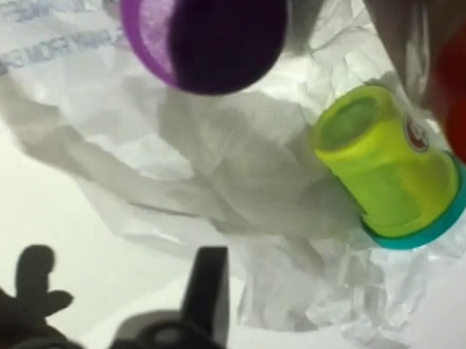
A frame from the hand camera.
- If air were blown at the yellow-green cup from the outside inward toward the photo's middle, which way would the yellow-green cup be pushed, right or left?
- left
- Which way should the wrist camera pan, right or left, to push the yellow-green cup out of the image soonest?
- left
